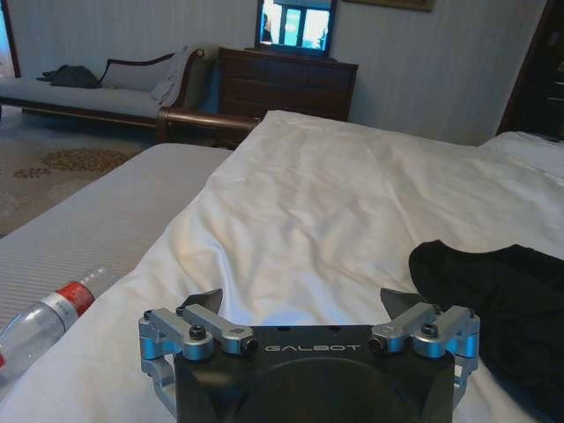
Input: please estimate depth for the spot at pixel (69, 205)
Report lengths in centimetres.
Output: The depth is 92.3 cm.
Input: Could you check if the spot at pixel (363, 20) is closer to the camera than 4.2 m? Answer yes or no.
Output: yes
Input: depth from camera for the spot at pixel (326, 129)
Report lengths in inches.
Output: It's roughly 53.5 in from the lens.
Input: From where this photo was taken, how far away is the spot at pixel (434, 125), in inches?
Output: Looks like 134.4 in.
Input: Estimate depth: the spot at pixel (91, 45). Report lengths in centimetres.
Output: Approximately 329.0 cm.
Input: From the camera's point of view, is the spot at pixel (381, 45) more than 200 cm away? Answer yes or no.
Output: yes
